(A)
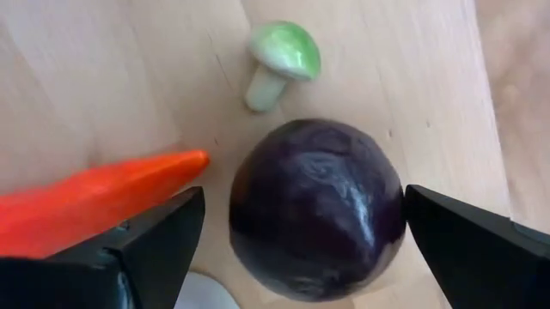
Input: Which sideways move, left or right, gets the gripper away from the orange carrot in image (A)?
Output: right
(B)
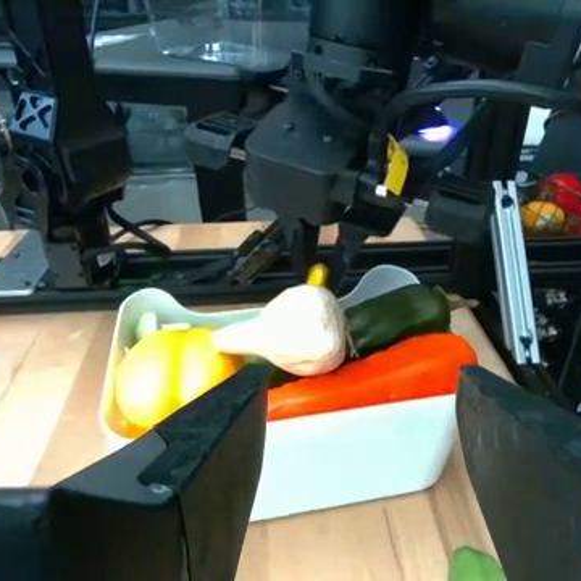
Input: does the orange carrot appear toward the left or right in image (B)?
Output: right
